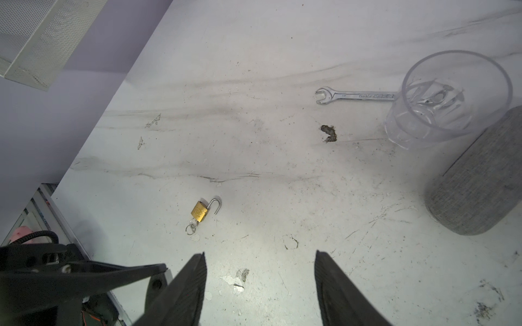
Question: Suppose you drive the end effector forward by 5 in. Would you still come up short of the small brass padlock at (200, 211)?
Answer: yes

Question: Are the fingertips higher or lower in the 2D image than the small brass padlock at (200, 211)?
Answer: lower

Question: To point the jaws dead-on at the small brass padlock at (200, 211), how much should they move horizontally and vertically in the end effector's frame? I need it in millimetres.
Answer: left: 97 mm and down: 132 mm

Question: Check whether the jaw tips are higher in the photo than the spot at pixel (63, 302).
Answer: yes

